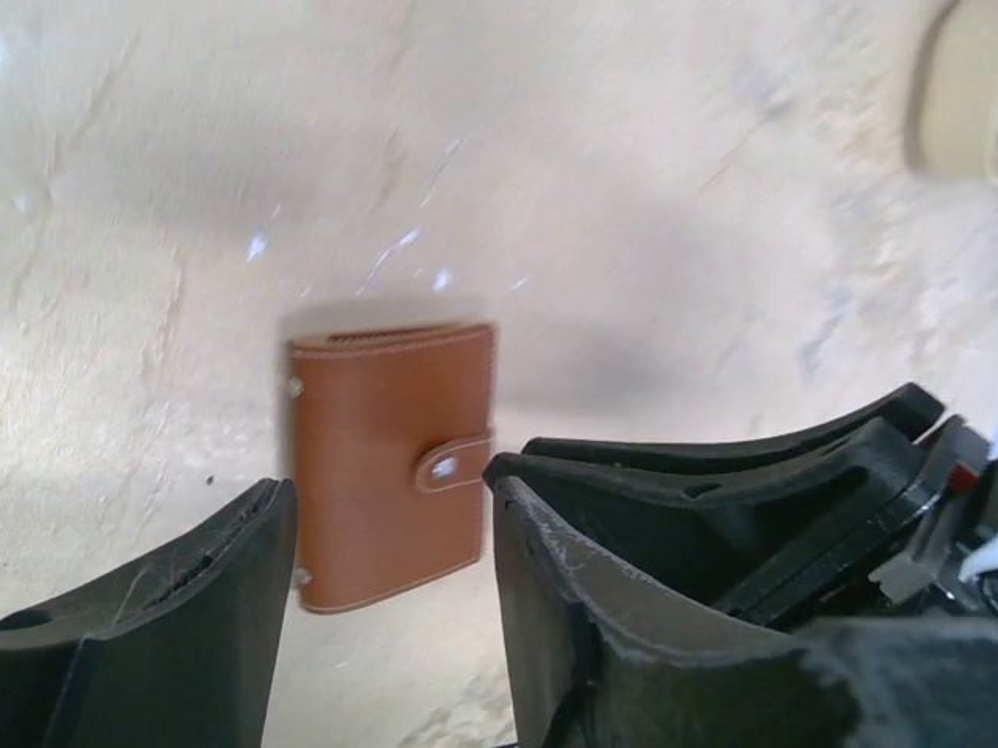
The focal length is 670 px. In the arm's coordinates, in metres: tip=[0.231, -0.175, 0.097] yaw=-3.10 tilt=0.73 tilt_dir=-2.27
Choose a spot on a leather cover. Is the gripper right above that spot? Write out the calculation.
Leather cover: pixel (392, 385)
Spot straight below the gripper: (259, 378)
Error right in the picture ≈ 0.040 m
Error up in the picture ≈ -0.004 m
Picture right, in the arm's axes = (cos(yaw), sin(yaw)) = (cos(-3.10), sin(-3.10)) = (-0.999, -0.042)
Picture up, in the arm's axes = (-sin(yaw), cos(yaw)) = (0.042, -0.999)
Move = error right × picture right + error up × picture up = 0.040 × (-0.999, -0.042) + (-0.004) × (0.042, -0.999) = (-0.040, 0.002) m
Target = tip + move = (0.231, -0.175) + (-0.040, 0.002) = (0.191, -0.173) m
Distance to move = √((-0.040)² + 0.002²) = 0.040 m
Lined up (within 0.02 m)? 0.040 ≥ 0.02, so no
